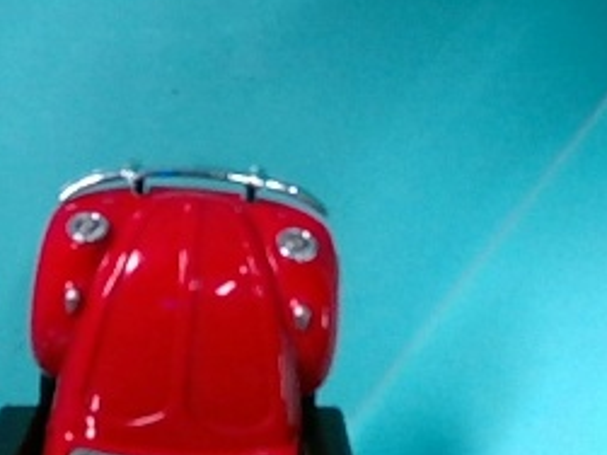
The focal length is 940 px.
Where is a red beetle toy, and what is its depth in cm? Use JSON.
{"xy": [185, 310], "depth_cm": 13.1}
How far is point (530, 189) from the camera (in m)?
0.23
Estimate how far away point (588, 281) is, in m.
0.21
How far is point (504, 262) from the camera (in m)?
0.23
